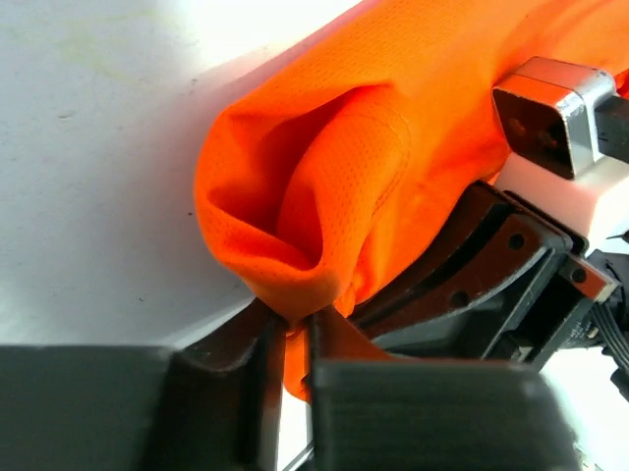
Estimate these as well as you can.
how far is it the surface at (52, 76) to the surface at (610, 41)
20.3cm.
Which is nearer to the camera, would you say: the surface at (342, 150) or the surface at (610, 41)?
The surface at (342, 150).
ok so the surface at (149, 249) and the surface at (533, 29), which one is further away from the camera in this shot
The surface at (533, 29).
